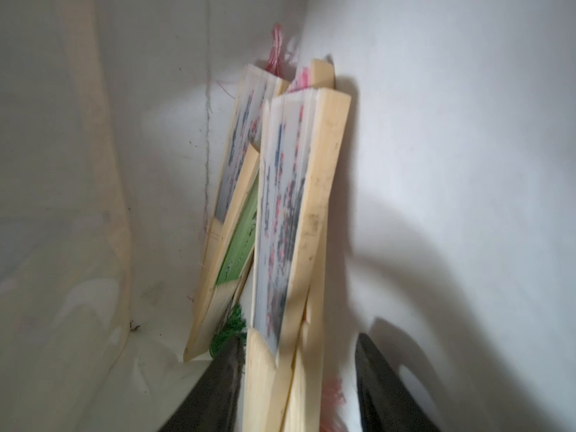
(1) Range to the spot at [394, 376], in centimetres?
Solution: About 7.0 centimeters.
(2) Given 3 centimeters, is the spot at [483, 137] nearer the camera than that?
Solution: no
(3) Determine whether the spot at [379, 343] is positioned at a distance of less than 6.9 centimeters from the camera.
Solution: no
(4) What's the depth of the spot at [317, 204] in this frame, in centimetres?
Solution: It's about 9.6 centimeters away.
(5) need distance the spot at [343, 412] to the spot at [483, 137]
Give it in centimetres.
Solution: I'd say 11.7 centimeters.
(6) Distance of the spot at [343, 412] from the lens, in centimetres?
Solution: Maybe 10.9 centimeters.
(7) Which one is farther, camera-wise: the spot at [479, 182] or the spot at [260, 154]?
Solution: That would be the spot at [260, 154].
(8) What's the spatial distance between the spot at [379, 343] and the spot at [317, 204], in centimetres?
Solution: Approximately 5.5 centimeters.
